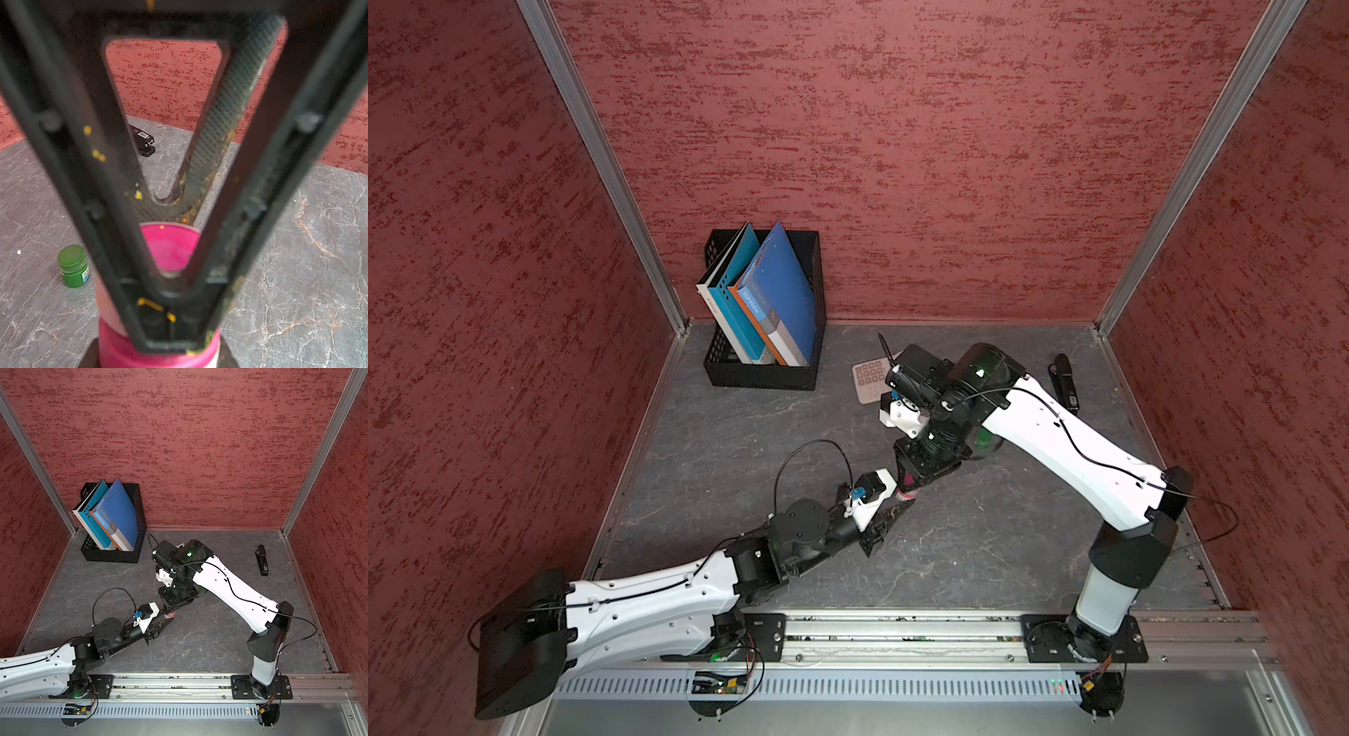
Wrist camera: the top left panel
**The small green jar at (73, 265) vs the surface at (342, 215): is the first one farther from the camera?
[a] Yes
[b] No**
[b]

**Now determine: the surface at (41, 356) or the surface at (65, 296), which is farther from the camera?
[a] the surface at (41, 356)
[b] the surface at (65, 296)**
[b]

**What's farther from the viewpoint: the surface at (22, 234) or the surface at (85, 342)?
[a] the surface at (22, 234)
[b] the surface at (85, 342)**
[a]

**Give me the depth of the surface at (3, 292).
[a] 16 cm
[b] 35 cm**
[b]

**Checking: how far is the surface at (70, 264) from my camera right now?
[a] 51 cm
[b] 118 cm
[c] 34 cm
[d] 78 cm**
[c]

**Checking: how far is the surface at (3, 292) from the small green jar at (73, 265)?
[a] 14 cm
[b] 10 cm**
[b]

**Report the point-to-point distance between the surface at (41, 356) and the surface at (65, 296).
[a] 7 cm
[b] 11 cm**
[a]

